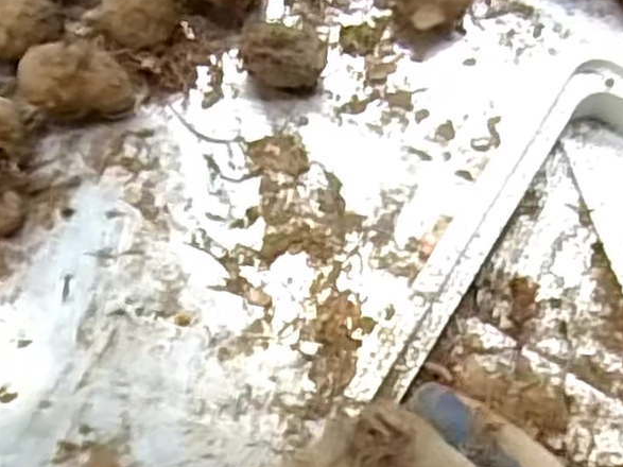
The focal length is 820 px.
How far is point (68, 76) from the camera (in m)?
0.465
